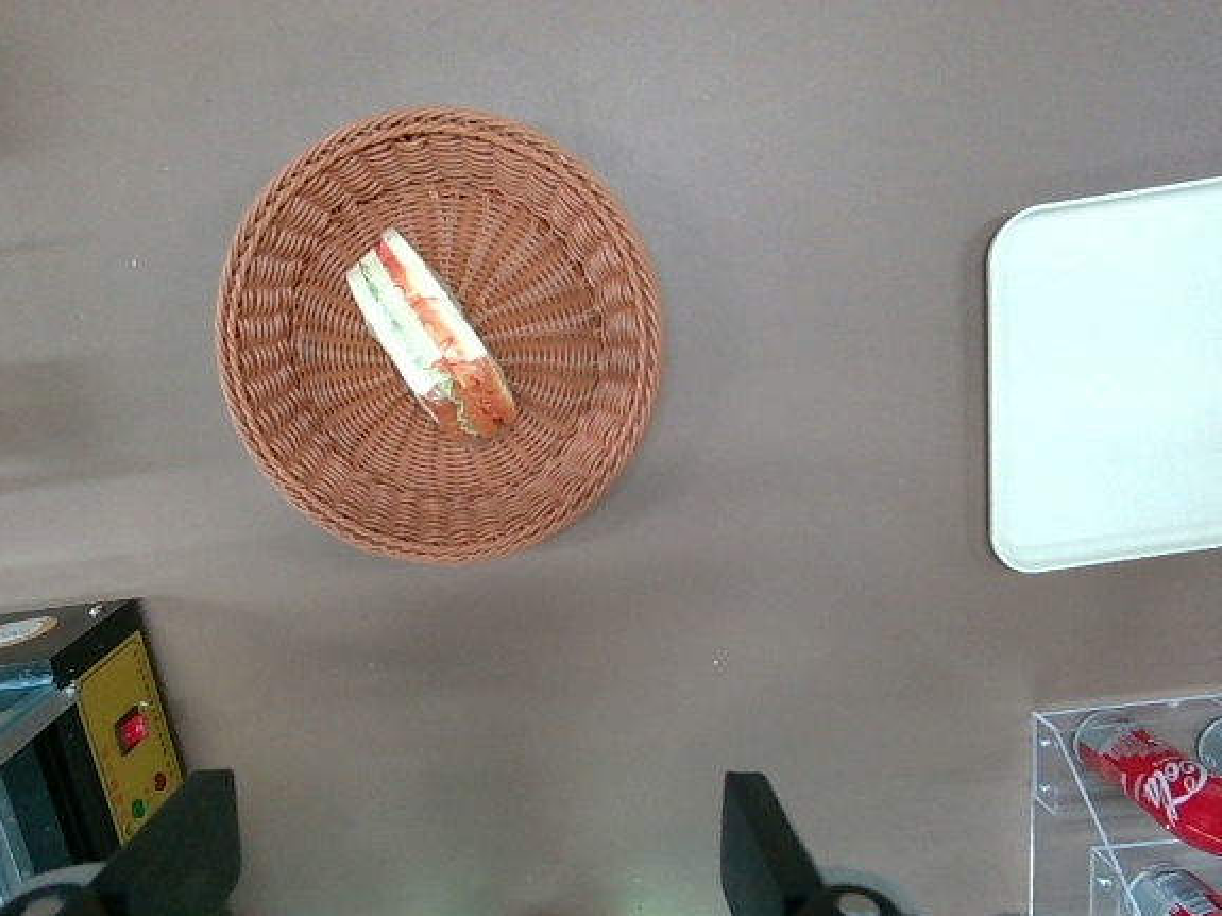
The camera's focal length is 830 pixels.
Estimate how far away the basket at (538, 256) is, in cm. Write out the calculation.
Real span ≈ 29.1 cm
Edge pixels: (438, 109), (438, 562)
Span in the image = 562 − 109 = 453 px
Distance = focal length × real span ÷ span in the image = 830 × 29.1 ÷ 453 = 53.3 cm
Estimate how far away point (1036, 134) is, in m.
0.552
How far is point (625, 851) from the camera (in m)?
0.707
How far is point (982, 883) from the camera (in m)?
0.711
